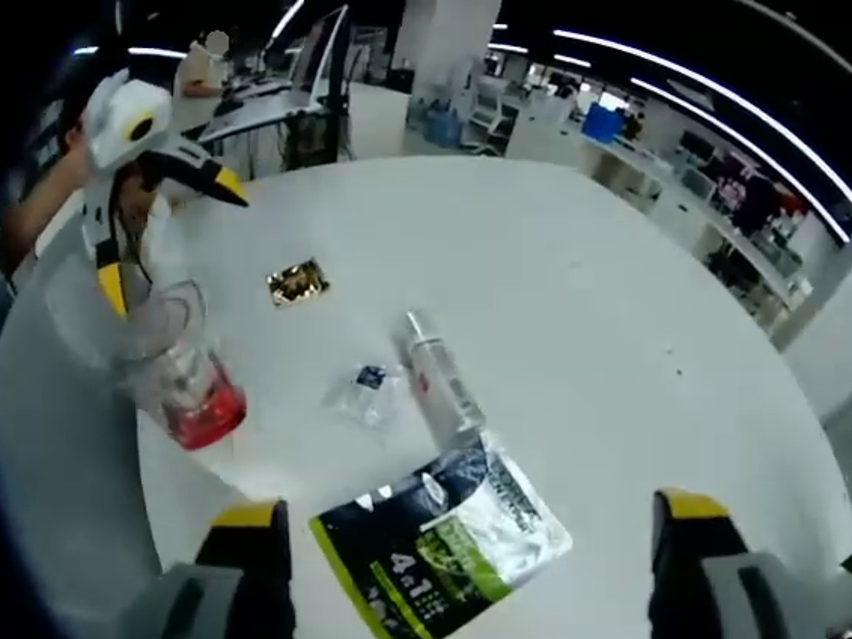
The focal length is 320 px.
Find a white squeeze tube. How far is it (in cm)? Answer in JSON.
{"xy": [450, 409], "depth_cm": 23.4}
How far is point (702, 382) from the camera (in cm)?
37.1
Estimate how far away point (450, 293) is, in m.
0.349
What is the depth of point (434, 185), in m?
0.535
